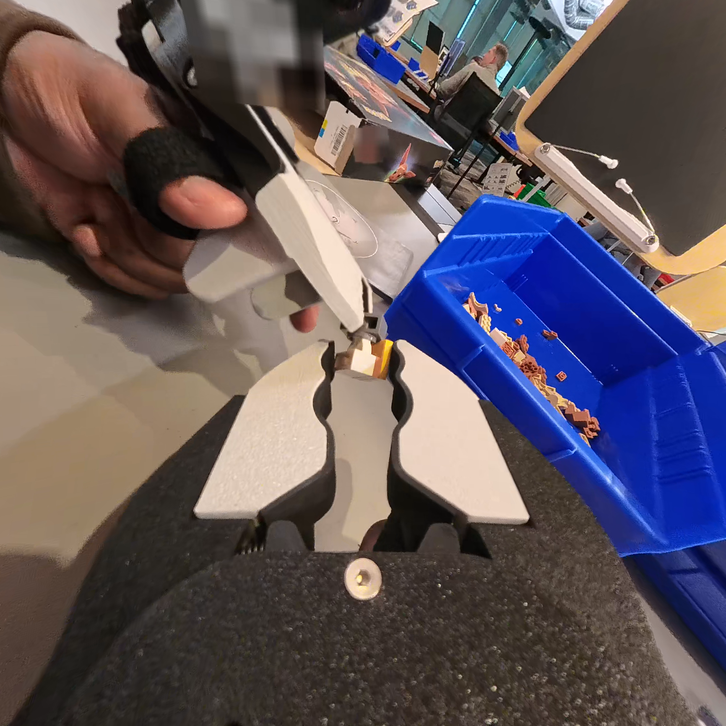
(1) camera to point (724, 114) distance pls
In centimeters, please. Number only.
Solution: 36.5
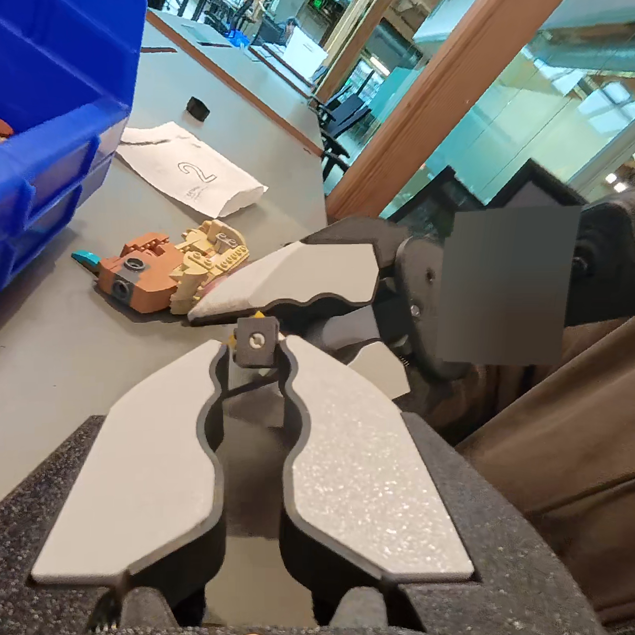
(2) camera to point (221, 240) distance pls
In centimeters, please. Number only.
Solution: 29.5
